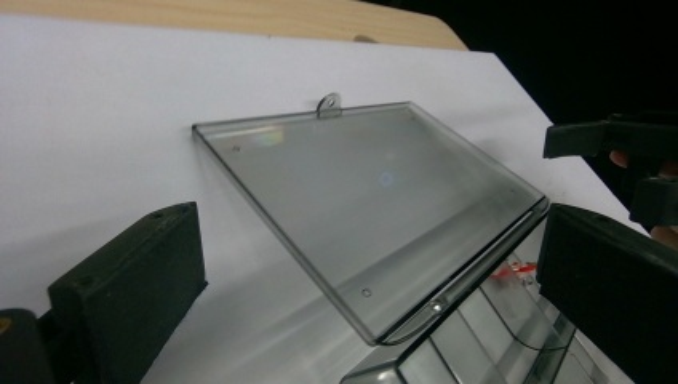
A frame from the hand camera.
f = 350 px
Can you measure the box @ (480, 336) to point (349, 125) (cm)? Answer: 14.8
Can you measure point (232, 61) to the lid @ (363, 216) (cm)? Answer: 11.9
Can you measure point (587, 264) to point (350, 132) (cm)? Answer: 16.8
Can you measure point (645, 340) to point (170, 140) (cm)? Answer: 16.9
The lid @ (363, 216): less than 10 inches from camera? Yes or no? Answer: Yes.
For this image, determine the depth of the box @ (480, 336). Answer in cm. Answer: 18.9
